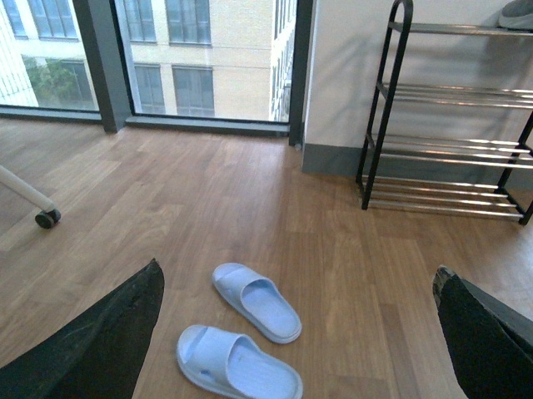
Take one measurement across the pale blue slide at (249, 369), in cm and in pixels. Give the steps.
Real span ≈ 22.3 cm
Opposite edges: (176, 351), (301, 382)
Apparent span = √((301 - 176)² + (382 - 351)²) = 129 px
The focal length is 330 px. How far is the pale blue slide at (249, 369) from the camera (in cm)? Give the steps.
Distance from the camera = focal length × real span / apparent span = 330 × 22.3 / 129 = 57.0 cm
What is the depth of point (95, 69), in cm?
143.1
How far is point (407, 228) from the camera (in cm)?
96.2
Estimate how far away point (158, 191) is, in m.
1.111
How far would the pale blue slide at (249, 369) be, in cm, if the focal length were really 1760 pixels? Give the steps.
Distance from the camera = focal length × real span / apparent span = 1760 × 22.3 / 129 = 304.2 cm
